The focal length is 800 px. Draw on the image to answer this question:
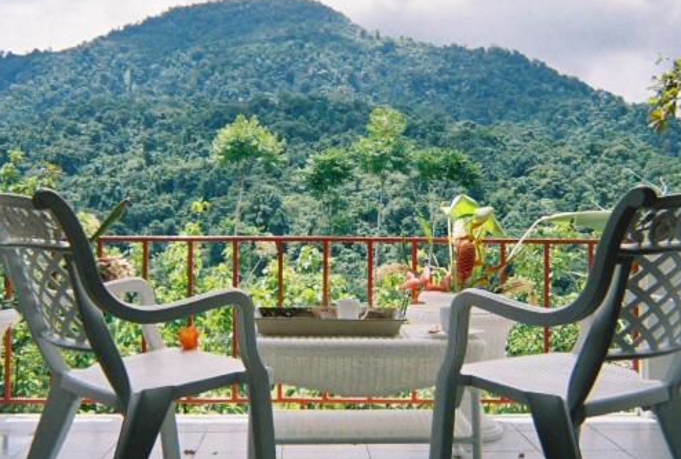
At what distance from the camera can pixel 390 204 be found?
1701cm

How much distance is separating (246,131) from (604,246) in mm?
13260

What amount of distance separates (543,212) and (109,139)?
826cm

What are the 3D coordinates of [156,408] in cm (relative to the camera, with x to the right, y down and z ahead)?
(-43, 42, 188)

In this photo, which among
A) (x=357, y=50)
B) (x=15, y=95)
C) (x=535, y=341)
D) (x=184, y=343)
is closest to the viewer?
(x=184, y=343)

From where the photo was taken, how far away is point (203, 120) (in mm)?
16925

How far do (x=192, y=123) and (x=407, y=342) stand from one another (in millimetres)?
14965

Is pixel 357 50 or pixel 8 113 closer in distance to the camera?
pixel 8 113

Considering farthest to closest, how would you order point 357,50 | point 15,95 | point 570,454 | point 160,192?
point 357,50 > point 15,95 > point 160,192 > point 570,454

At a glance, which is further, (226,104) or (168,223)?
(226,104)

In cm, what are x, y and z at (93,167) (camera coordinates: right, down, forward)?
(-449, -113, 1447)

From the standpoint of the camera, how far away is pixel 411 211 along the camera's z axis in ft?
52.5

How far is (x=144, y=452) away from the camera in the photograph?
1825 millimetres

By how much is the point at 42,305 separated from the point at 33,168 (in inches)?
500

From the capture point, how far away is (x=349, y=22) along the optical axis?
826 inches

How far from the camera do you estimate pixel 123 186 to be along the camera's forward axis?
13.9m

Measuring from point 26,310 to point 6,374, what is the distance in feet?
5.71

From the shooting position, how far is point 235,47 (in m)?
19.4

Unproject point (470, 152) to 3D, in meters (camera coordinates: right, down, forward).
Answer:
(2.40, -1.42, 14.91)

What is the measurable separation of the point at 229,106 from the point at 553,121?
6.70 metres

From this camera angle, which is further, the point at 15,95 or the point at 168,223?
the point at 15,95

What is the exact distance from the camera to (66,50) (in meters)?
18.3

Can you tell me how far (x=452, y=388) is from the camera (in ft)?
6.81
